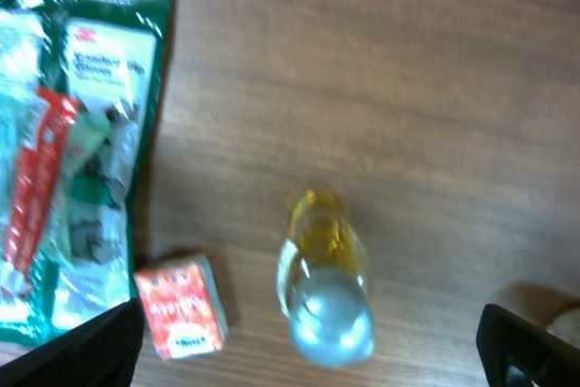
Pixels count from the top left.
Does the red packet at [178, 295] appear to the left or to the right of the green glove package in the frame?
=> Right.
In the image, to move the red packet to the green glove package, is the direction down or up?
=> Up.
